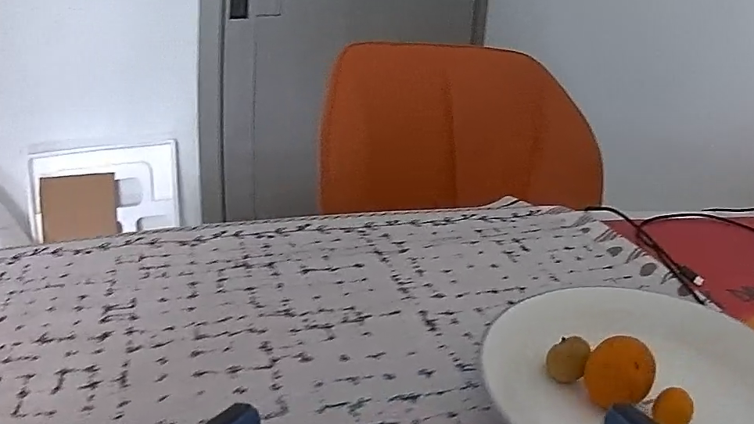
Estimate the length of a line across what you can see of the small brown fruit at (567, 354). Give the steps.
Real size ~ 2.8 cm
Endpoints: (558, 382), (574, 336)
Size in the image = sqrt((574 - 558)**2 + (382 - 336)**2) = 49 px
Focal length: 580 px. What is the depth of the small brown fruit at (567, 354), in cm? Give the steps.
Depth = focal length * real size / size in the image = 580 * 2.8 / 49 = 33.1 cm
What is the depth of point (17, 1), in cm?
117.8
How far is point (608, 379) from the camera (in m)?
0.315
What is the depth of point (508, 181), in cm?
90.1
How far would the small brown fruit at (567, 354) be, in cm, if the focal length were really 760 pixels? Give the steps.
Depth = focal length * real size / size in the image = 760 * 2.8 / 49 = 43.4 cm
